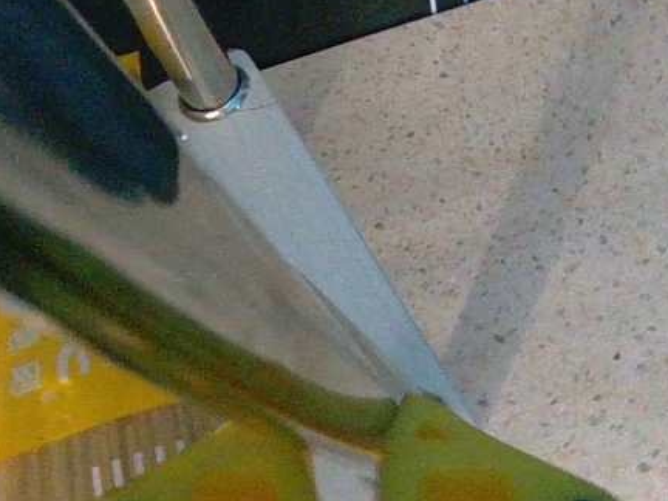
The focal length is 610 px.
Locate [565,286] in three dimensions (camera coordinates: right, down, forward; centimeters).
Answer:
(9.5, 1.5, 24.9)

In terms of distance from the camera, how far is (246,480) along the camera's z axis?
7.2 cm

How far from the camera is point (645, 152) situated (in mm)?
266

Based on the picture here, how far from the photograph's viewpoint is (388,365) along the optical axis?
18.6 cm

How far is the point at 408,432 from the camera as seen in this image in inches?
3.19

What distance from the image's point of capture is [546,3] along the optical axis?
1.030 ft

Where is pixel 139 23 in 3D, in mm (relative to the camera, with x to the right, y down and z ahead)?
(-61, -72, 188)

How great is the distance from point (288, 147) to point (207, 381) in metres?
0.143

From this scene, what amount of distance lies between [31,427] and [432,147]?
0.671ft

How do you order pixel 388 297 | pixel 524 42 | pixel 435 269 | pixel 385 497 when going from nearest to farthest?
pixel 385 497, pixel 388 297, pixel 435 269, pixel 524 42

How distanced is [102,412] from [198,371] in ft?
0.300

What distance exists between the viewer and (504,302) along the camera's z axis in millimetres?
253

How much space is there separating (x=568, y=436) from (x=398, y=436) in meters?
0.172

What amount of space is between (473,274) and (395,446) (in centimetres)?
19.1

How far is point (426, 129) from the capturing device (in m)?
0.297

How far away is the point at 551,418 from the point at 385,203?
11.7 cm

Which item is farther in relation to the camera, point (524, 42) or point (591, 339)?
point (524, 42)

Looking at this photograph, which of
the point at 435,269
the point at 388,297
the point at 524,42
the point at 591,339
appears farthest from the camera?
the point at 524,42

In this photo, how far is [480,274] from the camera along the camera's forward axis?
0.260m

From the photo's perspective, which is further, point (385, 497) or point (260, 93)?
point (260, 93)

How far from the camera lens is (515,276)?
0.256 meters

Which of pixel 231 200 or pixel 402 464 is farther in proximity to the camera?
pixel 231 200

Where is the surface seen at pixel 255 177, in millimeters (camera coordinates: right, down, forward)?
(-28, -27, 220)
